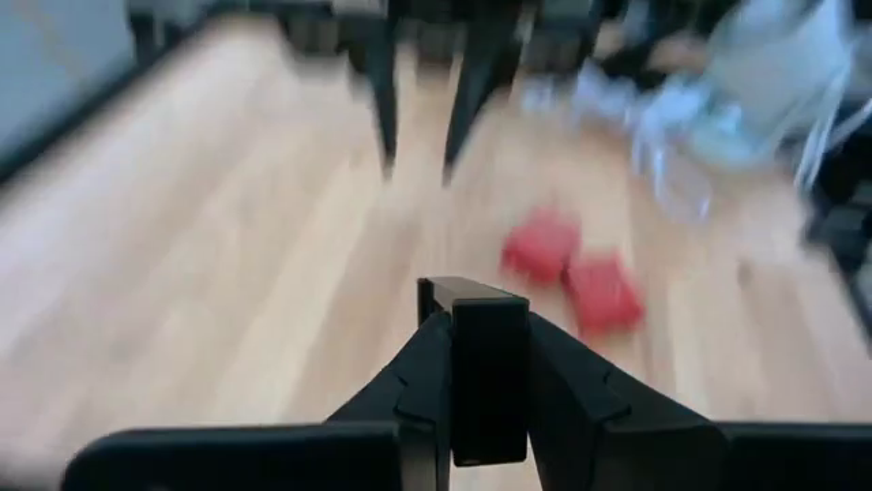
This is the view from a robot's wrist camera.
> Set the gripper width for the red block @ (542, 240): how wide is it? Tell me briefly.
Best guess: 5.0cm.
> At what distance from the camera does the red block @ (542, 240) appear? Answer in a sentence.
I'd estimate 35.9cm.
